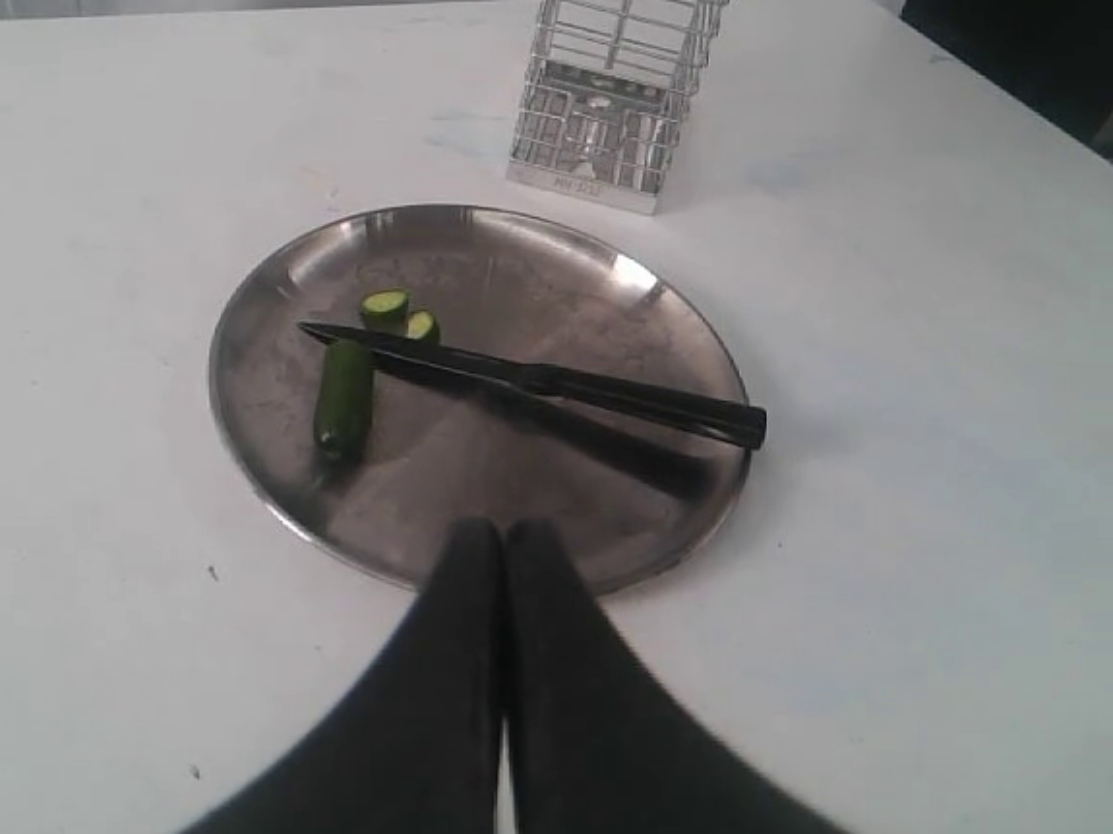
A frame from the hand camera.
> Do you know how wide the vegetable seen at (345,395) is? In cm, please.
2.5 centimetres
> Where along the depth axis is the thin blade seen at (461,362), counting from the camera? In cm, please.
45.7 centimetres
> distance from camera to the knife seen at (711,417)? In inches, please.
17.3 inches
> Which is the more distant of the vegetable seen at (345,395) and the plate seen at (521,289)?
the plate
